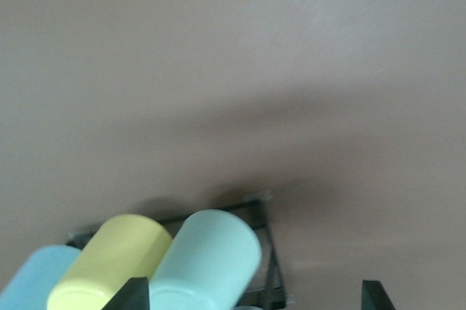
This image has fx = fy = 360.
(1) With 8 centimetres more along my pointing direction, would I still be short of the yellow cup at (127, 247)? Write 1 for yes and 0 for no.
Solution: 1
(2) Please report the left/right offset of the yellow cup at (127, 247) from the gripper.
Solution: I'd say 0.109 metres left.
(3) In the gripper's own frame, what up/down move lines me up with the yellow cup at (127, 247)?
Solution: The gripper should go 0.025 metres down.
